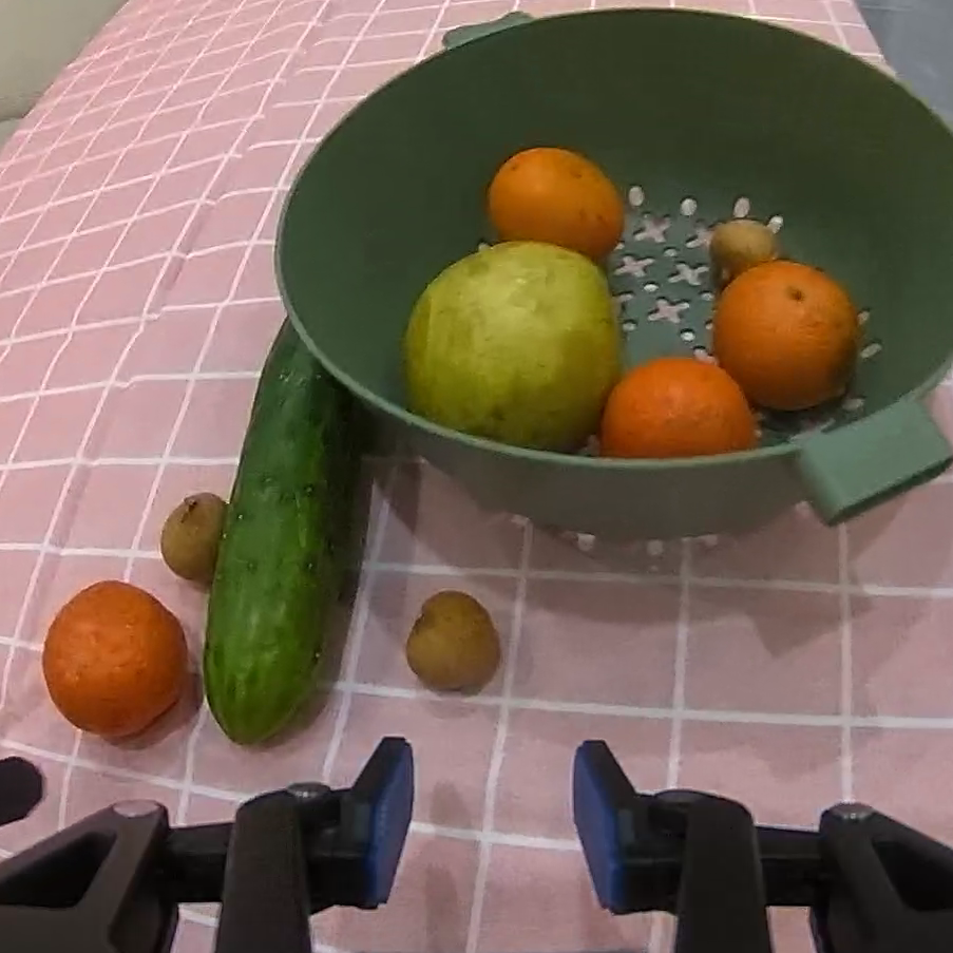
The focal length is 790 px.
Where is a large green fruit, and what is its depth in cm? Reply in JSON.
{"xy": [509, 348], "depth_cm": 19.9}
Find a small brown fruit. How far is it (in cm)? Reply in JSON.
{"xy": [451, 644], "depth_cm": 20.7}
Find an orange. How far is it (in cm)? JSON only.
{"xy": [550, 196], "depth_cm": 22.1}
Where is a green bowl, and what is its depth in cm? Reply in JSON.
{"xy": [708, 115], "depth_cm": 24.8}
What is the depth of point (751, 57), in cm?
22.1
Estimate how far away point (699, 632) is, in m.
0.217
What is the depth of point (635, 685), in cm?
21.5
